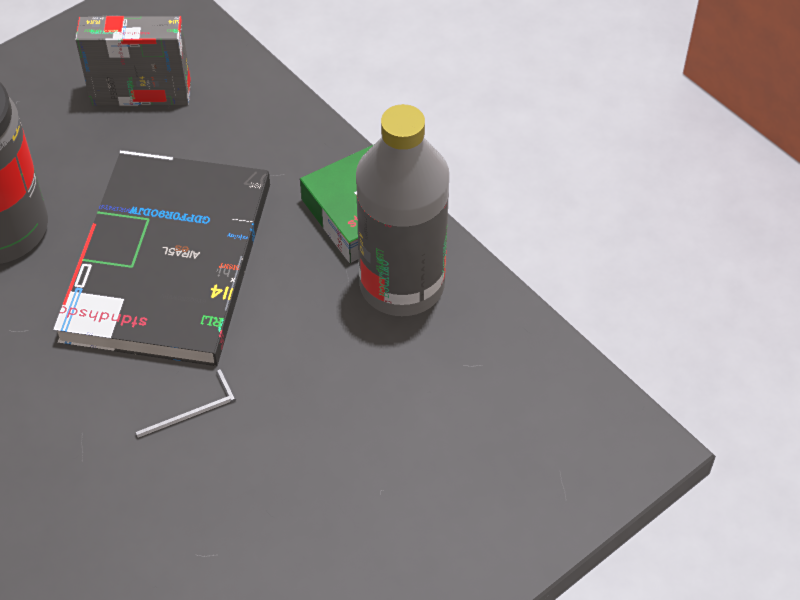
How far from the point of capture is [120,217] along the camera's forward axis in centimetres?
118.3

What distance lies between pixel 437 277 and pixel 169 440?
0.232 m

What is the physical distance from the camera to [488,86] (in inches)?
88.83

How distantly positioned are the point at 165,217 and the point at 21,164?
0.122m

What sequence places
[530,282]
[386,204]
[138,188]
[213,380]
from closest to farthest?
[386,204], [213,380], [138,188], [530,282]

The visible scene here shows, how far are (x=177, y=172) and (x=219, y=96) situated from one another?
0.106 m

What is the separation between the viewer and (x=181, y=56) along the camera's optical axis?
1234mm

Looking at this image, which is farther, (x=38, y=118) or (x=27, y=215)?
(x=38, y=118)

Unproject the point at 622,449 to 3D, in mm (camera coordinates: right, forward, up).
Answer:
(160, 1081, -107)

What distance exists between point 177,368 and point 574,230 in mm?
1066

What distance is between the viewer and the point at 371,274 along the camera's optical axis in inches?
44.17

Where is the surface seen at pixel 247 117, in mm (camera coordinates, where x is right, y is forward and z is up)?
(-129, 1270, 154)

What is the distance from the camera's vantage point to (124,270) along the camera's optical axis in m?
1.152

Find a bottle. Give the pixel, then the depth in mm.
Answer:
(402, 216), 1052 mm

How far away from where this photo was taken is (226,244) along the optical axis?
1.167 m

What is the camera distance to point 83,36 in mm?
1217

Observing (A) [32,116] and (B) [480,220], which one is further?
(B) [480,220]

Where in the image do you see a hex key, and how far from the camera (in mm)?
(195, 411), 1093 mm

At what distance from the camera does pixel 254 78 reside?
51.06 inches
